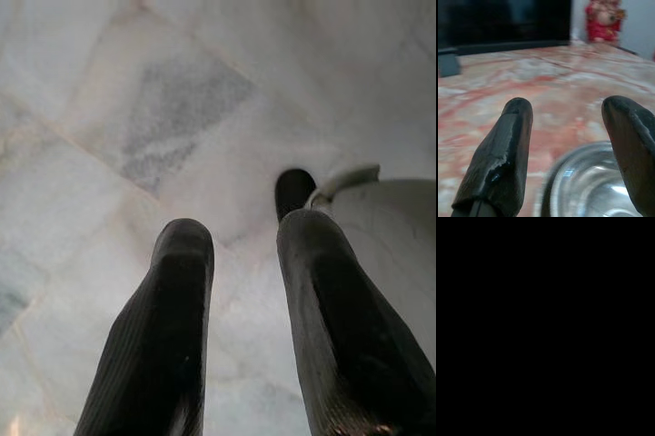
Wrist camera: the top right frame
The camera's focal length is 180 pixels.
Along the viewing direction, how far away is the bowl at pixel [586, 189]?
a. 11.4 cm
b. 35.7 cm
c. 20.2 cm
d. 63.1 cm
c.
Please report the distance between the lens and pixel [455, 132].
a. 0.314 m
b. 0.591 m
a.
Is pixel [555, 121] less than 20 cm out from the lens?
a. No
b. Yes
a.
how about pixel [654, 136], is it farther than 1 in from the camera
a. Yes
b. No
a.
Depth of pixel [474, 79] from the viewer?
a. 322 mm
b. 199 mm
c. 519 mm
c.
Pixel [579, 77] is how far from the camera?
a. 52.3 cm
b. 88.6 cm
a.
